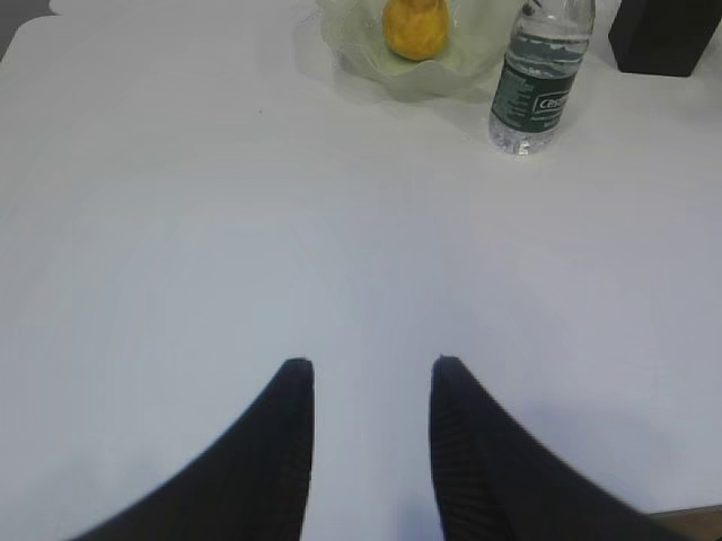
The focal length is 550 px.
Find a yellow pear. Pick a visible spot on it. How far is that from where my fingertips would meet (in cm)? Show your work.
Where the fingertips would meet: pixel (371, 399), depth ≈ 12.0 cm
Yellow pear: pixel (414, 23), depth ≈ 54.3 cm
Forward = object depth − fingertip depth = 54.3 − 12.0 = 42.3 cm
Right of the fingertips ≈ 5.0 cm
Down from the fingertips ≈ -25.6 cm
Straight-line distance = √(forward² + right² + down²) = √(42.3² + 5.0² + (-25.6)²) = 49.7 cm
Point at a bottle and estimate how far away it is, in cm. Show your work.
Pixel: (553, 28)
Opposite edges: (504, 64), (572, 82)
Size in the image = √((572 − 504)² + (82 − 64)²) = 70 px
Real size ≈ 5.5 cm
Depth = focal length × real size ÷ size in the image = 550 × 5.5 ÷ 70 = 43.2 cm
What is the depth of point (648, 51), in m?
0.567
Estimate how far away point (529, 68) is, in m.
0.434
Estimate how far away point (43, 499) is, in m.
0.311
